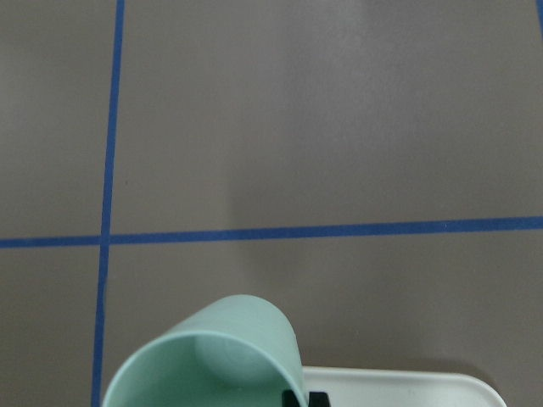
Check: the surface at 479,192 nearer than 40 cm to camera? Yes.
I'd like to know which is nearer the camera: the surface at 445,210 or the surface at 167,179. The surface at 445,210 sits closer.
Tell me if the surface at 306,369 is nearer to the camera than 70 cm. Yes.
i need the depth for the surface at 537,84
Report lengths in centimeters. Looks like 31.6 cm.
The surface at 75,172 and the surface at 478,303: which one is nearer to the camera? The surface at 478,303 is closer.
